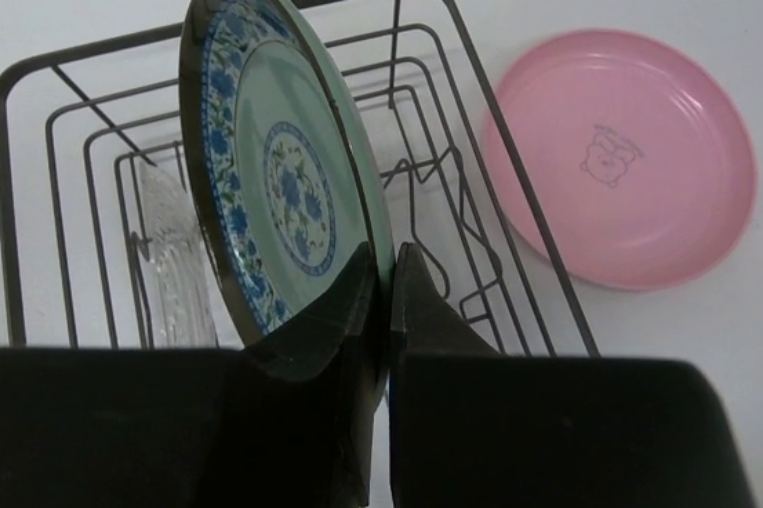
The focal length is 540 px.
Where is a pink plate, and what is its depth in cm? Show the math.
Position in the image: (633, 142)
Opposite edges: (587, 30), (689, 279)
Span in pixels = √((689 - 587)² + (279 - 30)²) = 269 px
Actual span ≈ 19.8 cm
Depth = focal length × actual span / span in pixels = 540 × 19.8 / 269 = 39.7 cm
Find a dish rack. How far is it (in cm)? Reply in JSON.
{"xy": [93, 229], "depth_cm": 36.5}
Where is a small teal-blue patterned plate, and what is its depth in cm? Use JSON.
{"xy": [280, 199], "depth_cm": 20.3}
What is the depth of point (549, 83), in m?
0.417
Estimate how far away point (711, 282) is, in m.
0.381
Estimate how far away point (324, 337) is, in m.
0.082
